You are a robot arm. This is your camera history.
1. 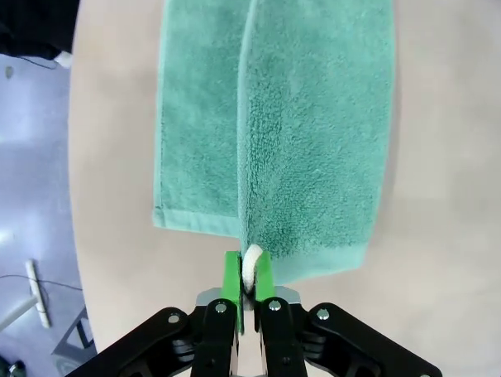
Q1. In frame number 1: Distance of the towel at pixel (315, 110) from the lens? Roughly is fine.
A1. roughly 9 inches

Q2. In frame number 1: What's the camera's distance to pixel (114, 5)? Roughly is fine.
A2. roughly 9 inches

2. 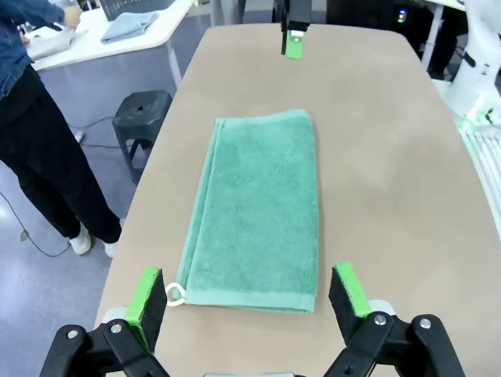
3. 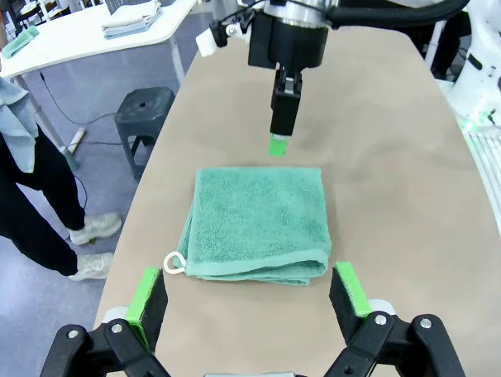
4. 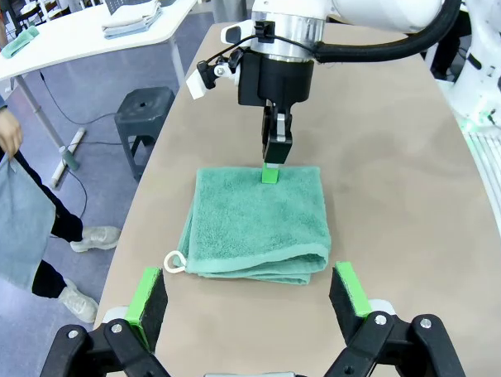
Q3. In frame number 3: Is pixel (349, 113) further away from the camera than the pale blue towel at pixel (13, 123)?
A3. nope

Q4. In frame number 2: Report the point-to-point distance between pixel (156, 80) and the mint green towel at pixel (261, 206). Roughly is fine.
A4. roughly 87 inches

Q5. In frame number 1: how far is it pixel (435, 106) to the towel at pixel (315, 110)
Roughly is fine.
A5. roughly 4 inches

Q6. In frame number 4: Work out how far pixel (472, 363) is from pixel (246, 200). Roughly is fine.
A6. roughly 16 inches

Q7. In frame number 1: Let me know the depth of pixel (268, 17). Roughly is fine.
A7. roughly 8 inches

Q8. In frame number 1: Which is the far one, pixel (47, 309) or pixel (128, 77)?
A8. pixel (47, 309)

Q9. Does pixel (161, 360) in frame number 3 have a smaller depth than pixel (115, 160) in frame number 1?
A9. nope

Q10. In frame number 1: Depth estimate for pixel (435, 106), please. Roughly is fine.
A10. roughly 9 inches

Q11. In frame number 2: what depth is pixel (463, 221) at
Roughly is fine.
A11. roughly 15 inches

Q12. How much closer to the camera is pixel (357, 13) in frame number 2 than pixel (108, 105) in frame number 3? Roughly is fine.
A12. 21 inches

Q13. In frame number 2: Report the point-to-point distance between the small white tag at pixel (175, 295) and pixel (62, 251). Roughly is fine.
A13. roughly 56 inches

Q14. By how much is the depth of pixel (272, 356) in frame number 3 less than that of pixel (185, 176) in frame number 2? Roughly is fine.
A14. 7 inches

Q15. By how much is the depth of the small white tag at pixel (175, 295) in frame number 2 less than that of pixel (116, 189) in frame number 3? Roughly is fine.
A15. 50 inches

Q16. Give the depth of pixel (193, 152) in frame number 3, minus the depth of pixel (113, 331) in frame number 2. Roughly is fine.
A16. 16 inches

